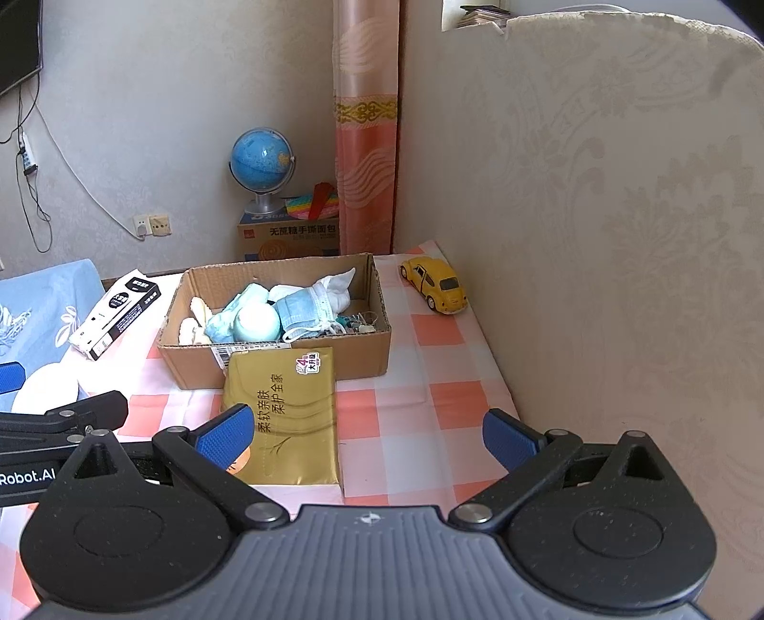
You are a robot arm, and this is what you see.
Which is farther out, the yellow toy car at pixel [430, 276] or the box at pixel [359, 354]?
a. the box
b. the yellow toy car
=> b.
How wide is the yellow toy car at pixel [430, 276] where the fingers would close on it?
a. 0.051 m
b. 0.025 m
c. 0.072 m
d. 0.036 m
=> a.
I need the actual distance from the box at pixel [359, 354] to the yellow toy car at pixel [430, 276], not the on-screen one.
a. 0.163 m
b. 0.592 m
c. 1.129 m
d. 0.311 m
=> a.
